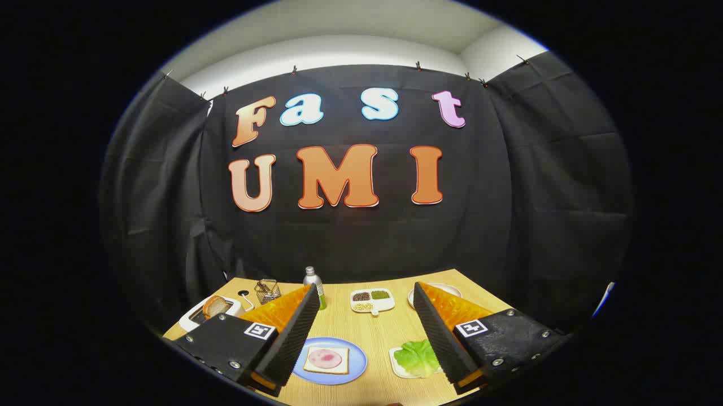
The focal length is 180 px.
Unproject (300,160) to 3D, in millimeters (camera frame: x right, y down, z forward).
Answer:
(-301, -261, 784)

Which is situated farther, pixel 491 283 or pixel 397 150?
pixel 491 283

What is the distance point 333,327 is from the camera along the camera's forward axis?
1.508 ft

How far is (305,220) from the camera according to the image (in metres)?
0.826

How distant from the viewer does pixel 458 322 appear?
0.073 meters

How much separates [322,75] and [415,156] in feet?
2.414

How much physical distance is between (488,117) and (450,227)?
0.768m

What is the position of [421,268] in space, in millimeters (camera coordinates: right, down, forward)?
(277, 332, 862)

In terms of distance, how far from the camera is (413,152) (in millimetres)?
790

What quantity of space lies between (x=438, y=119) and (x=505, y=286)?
1.171m

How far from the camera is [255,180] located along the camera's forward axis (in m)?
0.800

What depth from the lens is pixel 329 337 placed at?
38.0 centimetres

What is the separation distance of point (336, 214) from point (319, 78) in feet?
2.798

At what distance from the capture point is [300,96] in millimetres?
738

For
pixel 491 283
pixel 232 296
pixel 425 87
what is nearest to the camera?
pixel 232 296

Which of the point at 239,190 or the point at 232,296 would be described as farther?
the point at 239,190

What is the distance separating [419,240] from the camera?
846 mm
